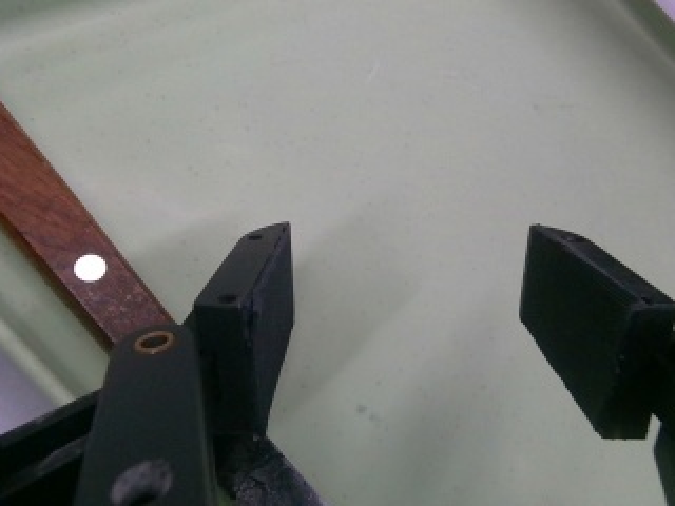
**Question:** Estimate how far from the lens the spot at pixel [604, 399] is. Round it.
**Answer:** Close to 7 cm.

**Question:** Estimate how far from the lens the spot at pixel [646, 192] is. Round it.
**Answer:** Close to 21 cm.

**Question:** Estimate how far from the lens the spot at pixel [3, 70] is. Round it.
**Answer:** Close to 12 cm.

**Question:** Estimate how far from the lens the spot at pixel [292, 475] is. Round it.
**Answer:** Close to 10 cm.

